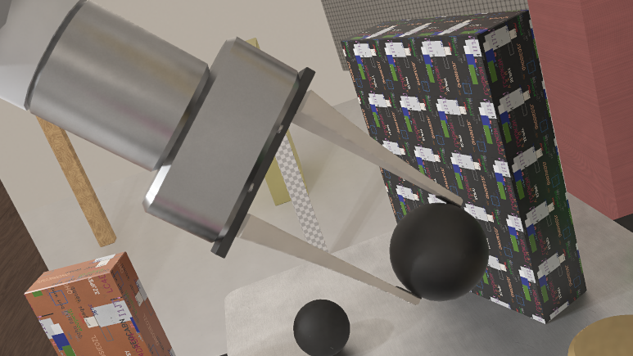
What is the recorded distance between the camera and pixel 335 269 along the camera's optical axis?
0.350 meters

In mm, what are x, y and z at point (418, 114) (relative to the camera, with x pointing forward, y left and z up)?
(609, -96, 60)

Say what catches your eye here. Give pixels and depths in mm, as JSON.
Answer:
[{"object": "box", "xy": [476, 143], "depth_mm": 558}, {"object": "ball", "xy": [321, 328], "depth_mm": 623}]

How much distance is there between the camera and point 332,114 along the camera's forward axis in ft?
1.128

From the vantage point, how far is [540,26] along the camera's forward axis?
1.894 m

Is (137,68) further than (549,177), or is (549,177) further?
(549,177)

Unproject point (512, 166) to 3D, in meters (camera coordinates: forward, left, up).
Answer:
(0.540, -0.162, 0.010)

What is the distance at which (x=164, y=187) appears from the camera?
1.036 ft

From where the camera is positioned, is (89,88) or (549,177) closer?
(89,88)

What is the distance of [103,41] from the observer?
11.75 inches

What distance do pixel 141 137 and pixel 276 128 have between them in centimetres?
6.8

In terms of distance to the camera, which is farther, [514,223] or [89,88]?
[514,223]

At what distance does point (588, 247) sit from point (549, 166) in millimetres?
166

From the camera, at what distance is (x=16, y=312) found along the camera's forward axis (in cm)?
223.2

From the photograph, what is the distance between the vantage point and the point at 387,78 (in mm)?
625

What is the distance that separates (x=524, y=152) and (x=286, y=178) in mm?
2023

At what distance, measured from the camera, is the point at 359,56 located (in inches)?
25.55

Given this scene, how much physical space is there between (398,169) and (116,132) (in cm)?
15.2
